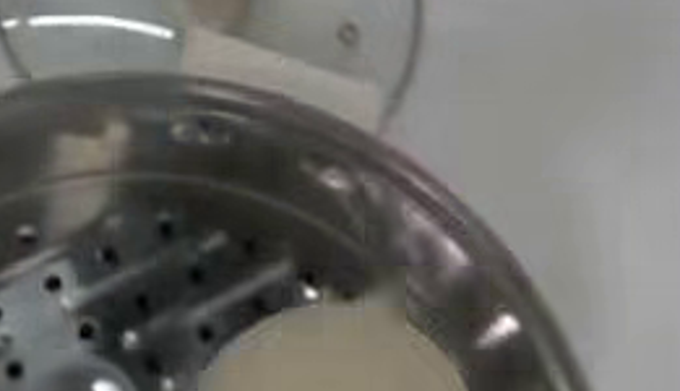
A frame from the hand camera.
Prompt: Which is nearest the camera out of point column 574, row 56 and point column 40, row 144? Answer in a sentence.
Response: Point column 40, row 144 is nearer.

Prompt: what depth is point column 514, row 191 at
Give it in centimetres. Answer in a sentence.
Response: Point column 514, row 191 sits about 56.5 cm away.

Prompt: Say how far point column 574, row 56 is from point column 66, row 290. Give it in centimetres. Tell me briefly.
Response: Roughly 42.1 cm in a straight line.

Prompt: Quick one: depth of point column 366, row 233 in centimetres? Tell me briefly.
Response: Depth: 32.9 cm.

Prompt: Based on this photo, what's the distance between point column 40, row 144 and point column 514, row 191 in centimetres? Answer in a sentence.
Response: The distance is about 34.6 cm.

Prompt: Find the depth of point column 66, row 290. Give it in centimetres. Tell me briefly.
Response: 32.3 cm, roughly.

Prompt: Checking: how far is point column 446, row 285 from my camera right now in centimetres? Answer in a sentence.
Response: That's 31.2 cm.

